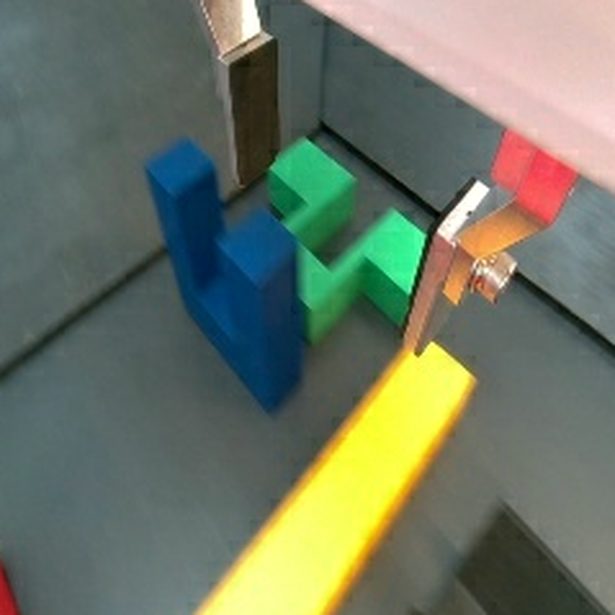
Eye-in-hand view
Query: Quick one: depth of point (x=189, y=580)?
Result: 8.6 in.
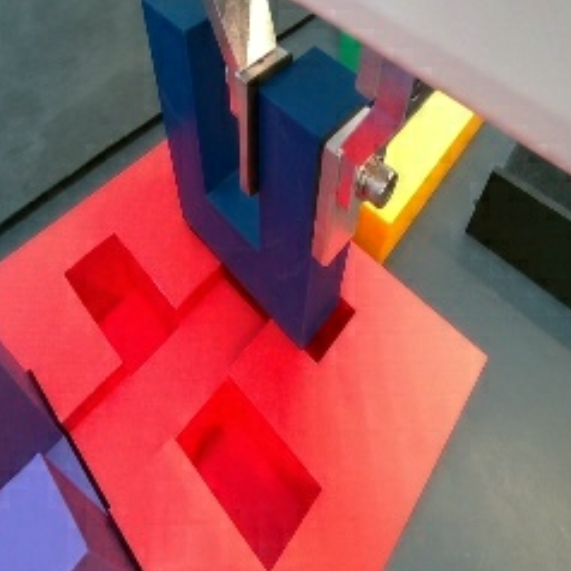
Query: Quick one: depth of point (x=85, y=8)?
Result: 12.6 in.
